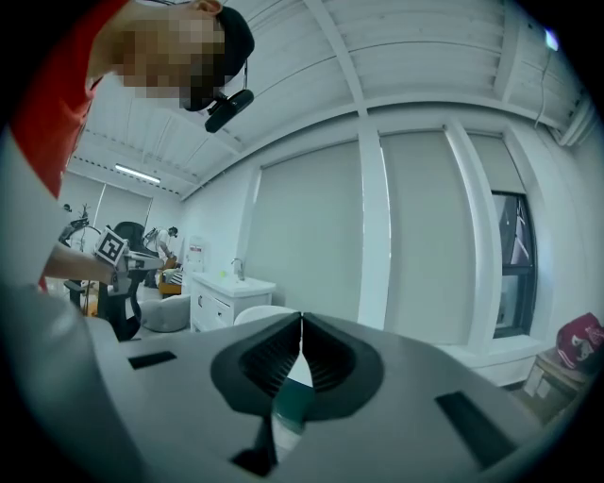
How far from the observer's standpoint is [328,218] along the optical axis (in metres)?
1.443

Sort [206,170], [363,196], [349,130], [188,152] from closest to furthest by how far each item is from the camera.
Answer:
[363,196] < [349,130] < [188,152] < [206,170]

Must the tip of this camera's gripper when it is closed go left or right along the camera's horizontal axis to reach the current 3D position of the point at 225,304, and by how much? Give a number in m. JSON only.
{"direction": "left", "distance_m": 0.665}

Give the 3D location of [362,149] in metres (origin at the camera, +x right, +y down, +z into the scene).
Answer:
(0.600, -0.957, 1.251)

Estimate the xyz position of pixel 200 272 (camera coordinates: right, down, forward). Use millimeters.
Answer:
(-1849, 529, 2181)

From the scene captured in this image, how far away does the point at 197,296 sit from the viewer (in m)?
1.336

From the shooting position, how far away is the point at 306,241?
5.003 feet

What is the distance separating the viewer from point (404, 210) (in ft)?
3.603

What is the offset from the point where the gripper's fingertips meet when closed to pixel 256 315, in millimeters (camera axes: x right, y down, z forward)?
(-355, 497, 866)

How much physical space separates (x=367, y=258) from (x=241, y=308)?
1.107m

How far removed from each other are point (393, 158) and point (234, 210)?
2207 mm

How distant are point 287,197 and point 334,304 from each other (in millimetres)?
1359

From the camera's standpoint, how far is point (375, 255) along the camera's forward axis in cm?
104.7

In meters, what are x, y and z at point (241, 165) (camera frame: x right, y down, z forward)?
(-1.136, -1.384, 2.251)

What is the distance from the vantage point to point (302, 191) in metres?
1.671

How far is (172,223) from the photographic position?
3.686 meters

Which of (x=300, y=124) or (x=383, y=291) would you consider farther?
(x=300, y=124)

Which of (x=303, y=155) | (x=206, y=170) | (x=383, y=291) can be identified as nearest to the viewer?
(x=383, y=291)

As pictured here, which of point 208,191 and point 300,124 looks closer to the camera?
point 300,124

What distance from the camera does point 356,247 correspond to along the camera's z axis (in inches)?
49.74

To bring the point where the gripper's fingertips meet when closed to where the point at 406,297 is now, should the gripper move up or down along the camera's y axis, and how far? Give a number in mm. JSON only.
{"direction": "down", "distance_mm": 398}

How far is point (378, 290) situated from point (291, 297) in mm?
908

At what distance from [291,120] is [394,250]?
197.4 cm

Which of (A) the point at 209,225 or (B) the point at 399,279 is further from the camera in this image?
(A) the point at 209,225

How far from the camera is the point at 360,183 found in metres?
1.336

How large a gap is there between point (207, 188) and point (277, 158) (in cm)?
214.7

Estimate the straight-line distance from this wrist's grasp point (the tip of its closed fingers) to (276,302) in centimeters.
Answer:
163.9
